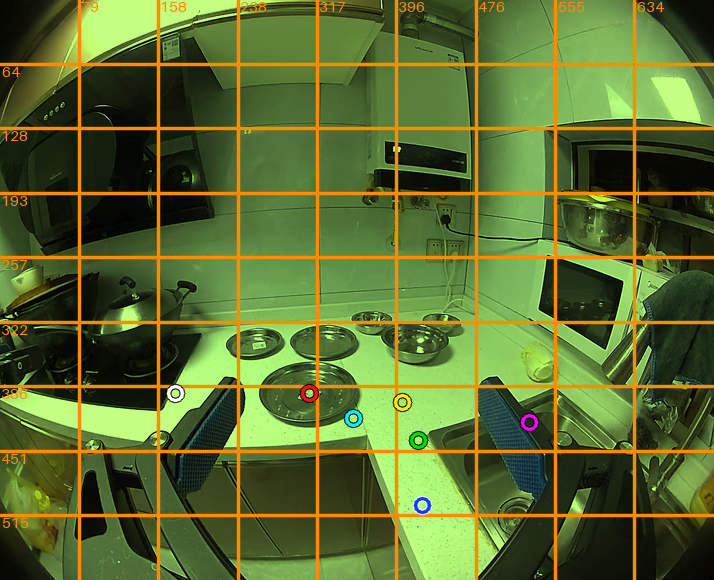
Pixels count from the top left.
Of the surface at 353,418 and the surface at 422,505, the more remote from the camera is the surface at 353,418.
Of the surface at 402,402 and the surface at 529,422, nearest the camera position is the surface at 529,422.
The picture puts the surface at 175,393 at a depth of 50.4cm.
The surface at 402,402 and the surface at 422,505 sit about 24.9cm from each other.
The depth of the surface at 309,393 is 55.8cm.
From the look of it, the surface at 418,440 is 43.3cm from the camera.
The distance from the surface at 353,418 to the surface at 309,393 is 12.0cm.
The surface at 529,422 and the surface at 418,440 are 41.4cm apart.
